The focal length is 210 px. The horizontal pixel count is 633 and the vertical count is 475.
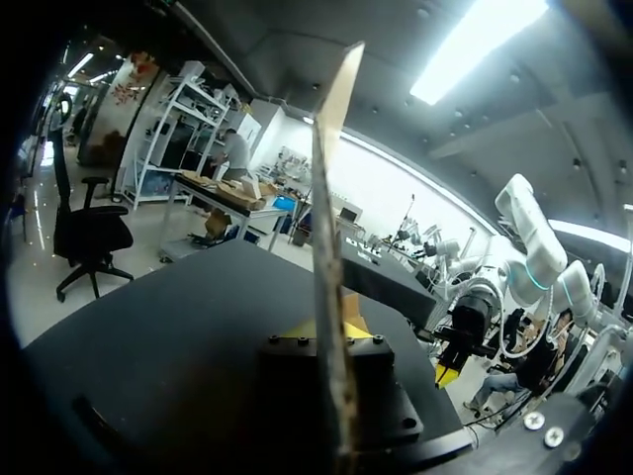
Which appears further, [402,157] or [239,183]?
[402,157]

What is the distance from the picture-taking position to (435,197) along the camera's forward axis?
4.55 meters

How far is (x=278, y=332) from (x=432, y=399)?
0.37m

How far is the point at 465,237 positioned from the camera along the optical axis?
4.69 m

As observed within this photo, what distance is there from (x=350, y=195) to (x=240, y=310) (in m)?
4.50

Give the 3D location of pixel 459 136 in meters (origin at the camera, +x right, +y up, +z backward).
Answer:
(2.212, 1.785, -2.553)

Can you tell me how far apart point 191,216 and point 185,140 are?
1105mm

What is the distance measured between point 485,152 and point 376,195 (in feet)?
8.73

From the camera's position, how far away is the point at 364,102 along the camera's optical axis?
3416 millimetres

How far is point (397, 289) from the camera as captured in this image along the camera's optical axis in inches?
47.52

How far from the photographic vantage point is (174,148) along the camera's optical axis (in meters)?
1.96

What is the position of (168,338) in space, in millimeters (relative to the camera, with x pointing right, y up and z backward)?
(-224, -136, -212)

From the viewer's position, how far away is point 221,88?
8.446 feet

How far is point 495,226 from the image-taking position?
4.29 m

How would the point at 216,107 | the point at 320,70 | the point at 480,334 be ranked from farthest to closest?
1. the point at 320,70
2. the point at 216,107
3. the point at 480,334

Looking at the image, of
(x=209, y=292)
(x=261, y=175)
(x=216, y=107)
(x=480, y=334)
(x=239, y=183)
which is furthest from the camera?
(x=261, y=175)

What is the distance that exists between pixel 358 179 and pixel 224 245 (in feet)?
14.31

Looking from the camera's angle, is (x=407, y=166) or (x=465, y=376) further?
(x=407, y=166)

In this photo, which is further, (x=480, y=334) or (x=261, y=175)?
(x=261, y=175)

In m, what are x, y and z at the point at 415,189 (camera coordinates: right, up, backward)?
(2.182, 1.319, -4.542)

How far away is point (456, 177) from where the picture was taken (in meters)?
4.11

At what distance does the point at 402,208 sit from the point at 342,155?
1852mm

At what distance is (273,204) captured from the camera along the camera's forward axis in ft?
5.99
